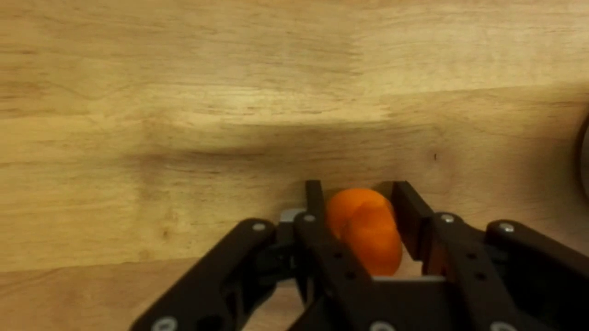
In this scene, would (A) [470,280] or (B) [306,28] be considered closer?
(A) [470,280]

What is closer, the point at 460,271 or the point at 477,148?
the point at 460,271

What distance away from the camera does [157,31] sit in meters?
0.157

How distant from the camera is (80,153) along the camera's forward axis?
0.163 metres

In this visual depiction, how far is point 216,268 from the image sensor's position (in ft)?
0.317

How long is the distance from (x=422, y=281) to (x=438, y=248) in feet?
0.057

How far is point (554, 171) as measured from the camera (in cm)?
17.2

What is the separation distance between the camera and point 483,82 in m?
0.165

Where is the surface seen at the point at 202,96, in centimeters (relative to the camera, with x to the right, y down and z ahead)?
(-4.5, -3.4, 16.1)

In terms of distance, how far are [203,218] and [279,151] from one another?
2.01 inches

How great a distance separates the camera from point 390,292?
0.090 meters

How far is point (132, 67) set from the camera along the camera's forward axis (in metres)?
0.159

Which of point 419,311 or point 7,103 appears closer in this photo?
point 419,311

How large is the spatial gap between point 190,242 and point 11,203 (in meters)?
0.089

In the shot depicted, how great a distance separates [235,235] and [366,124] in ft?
0.287

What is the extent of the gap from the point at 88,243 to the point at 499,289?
7.00 inches

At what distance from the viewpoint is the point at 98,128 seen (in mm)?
162

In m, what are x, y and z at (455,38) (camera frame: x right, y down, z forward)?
(0.076, -0.061, 0.161)

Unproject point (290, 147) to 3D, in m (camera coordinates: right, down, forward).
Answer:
(-0.003, -0.010, 0.166)

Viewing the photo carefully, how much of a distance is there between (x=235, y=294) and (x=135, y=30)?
130 millimetres

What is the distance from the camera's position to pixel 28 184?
6.49 inches
